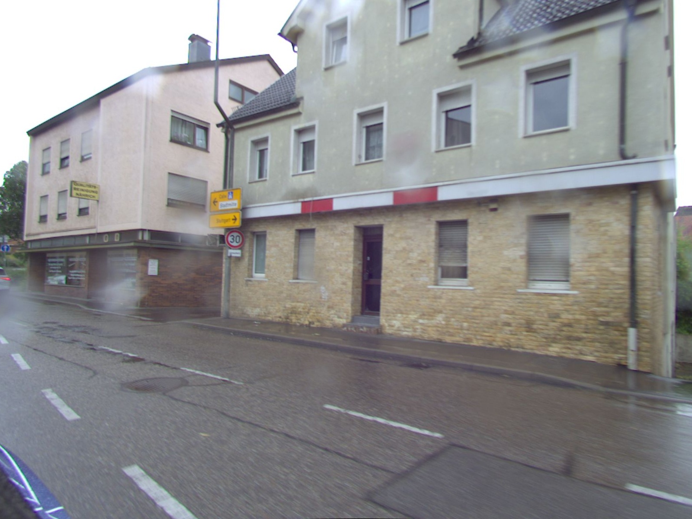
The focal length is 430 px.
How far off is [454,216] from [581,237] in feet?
8.66

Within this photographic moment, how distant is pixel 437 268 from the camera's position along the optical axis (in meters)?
9.97

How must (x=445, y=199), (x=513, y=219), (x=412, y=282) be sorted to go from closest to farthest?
(x=513, y=219) → (x=445, y=199) → (x=412, y=282)

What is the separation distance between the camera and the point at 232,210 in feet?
44.9

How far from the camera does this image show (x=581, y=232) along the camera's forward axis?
26.1 feet

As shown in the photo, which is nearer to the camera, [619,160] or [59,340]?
[619,160]

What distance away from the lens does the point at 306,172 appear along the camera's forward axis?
1277 centimetres

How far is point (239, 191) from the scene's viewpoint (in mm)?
13485

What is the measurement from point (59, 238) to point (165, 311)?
980 cm

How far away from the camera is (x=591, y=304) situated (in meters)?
7.84

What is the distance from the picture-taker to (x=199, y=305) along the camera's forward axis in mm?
20163

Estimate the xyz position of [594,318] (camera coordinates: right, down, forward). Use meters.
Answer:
(4.57, 1.05, 7.78)

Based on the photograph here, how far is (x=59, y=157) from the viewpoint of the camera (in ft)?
80.2

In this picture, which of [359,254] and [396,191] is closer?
[396,191]

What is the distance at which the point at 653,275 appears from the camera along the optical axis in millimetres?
7242

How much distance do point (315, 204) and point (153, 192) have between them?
9.75 metres

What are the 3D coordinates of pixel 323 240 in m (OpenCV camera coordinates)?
(-0.62, -0.52, 12.04)

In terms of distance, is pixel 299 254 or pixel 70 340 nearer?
pixel 70 340

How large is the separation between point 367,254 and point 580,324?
5493 mm

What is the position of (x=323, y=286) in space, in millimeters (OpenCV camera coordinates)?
(-619, 734, 11962)

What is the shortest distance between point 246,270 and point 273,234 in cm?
163

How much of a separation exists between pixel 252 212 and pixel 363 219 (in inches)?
159

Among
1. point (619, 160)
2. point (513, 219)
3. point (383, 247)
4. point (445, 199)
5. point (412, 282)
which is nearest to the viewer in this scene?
point (619, 160)
